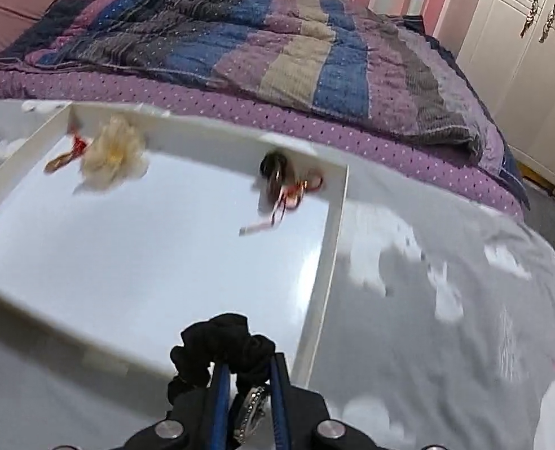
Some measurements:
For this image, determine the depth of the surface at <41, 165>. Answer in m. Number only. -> 0.317
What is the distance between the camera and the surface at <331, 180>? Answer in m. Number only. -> 0.343
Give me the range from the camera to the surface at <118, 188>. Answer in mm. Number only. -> 311
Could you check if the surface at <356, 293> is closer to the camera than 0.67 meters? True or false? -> true
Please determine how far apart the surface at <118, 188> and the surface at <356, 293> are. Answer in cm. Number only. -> 24.0
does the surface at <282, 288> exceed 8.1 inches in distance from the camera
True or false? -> true
